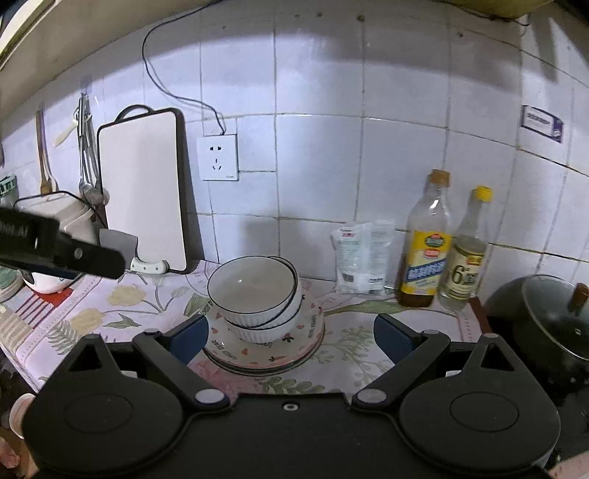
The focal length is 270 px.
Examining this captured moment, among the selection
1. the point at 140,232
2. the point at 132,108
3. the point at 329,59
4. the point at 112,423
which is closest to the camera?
the point at 112,423

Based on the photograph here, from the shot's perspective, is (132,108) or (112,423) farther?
(132,108)

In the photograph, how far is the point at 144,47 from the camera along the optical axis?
0.404m

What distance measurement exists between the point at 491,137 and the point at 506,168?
0.068m

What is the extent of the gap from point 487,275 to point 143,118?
32.49 inches

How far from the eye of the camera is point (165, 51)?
0.406m

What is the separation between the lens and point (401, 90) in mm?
369

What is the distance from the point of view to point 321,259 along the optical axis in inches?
22.53

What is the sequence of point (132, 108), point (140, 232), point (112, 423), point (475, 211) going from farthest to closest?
point (140, 232), point (132, 108), point (475, 211), point (112, 423)

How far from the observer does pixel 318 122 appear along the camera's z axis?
433mm

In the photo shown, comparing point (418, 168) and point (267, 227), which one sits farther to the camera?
point (267, 227)

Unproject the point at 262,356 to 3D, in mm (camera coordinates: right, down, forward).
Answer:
(-40, 153, 379)

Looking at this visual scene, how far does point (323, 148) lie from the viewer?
0.456 metres

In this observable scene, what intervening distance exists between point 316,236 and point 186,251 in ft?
0.941

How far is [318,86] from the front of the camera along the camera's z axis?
0.400 meters

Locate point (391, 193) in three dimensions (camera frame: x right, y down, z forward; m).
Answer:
(0.185, -0.107, 0.467)

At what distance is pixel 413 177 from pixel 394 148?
0.207 ft

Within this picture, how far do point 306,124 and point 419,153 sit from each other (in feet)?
0.670

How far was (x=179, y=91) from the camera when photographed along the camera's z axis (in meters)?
0.449

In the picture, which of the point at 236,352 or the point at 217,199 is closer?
the point at 236,352

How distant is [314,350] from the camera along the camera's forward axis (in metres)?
0.371

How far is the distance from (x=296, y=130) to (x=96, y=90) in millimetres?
539

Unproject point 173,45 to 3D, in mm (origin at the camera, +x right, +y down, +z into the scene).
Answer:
(-236, -421, 397)
